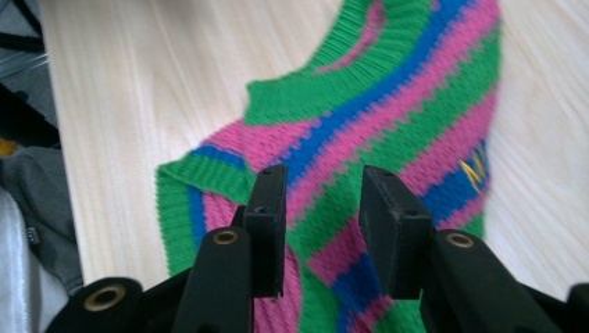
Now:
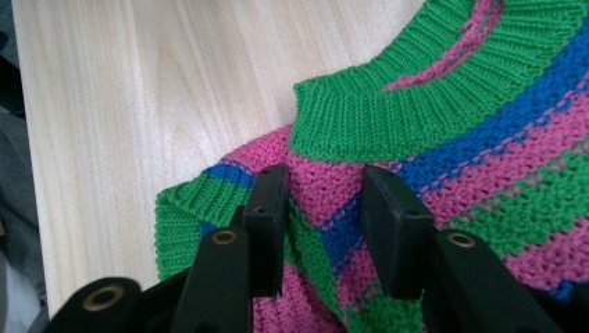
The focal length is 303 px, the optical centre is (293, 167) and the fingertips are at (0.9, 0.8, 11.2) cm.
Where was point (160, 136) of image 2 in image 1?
[157, 134]
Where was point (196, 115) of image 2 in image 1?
[183, 116]
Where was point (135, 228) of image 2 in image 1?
[142, 201]
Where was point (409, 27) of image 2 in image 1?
[327, 36]
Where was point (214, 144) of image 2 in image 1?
[196, 135]
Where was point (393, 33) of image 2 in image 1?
[321, 43]
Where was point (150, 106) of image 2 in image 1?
[150, 114]
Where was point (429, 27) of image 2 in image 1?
[341, 35]
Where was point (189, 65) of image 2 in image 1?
[176, 83]
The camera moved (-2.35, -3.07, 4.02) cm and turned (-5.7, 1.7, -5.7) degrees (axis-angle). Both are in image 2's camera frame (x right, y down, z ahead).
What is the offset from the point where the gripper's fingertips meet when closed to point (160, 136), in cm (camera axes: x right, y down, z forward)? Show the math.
In image 1: (157, 134)
Lens distortion: small
Corrected for the turn = (157, 134) rotated by (5.7, -1.7, 5.7) degrees = (149, 88)
Parallax in y = 88 - 136 = -48 px
Pixels from centre = 88 - 167 = -79 px
Depth = (focal length · move down - pixels from centre · move ahead) / parallax = (303 · (-3.07) - (-79) · 4.02) / (-48) = (-930.21 - (-317.58)) / (-48) = -612.63 / (-48) = 12.8 cm
Right of the camera = (x - centre x) · depth / focal length = (160 - 293) · 12.8 / 303 = -5.6 cm
Down from the camera = (y - centre y) · depth / focal length = (136 - 167) · 12.8 / 303 = -1.3 cm
Offset = (right, down, depth) - fingertips = (-5.6, -1.3, 12.8) - (0.9, 0.8, 11.2) = (-6.5, -2.1, 1.6) cm
Between the fingers? no
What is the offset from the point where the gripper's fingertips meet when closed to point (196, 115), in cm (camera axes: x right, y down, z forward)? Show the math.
In image 1: (183, 116)
Lens distortion: small
Corrected for the turn = (183, 116) rotated by (5.7, -1.7, 5.7) degrees = (177, 72)
Parallax in y = 72 - 115 = -43 px
Pixels from centre = 72 - 167 = -95 px
Depth = (focal length · move down - pixels from centre · move ahead) / parallax = (303 · (-3.07) - (-95) · 4.02) / (-43) = (-930.21 - (-381.9)) / (-43) = -548.31 / (-43) = 12.8 cm
Right of the camera = (x - centre x) · depth / focal length = (196 - 293) · 12.8 / 303 = -4.1 cm
Down from the camera = (y - centre y) · depth / focal length = (115 - 167) · 12.8 / 303 = -2.2 cm
Offset = (right, down, depth) - fingertips = (-4.1, -2.2, 12.8) - (0.9, 0.8, 11.2) = (-5.0, -3.0, 1.6) cm
Between the fingers? no
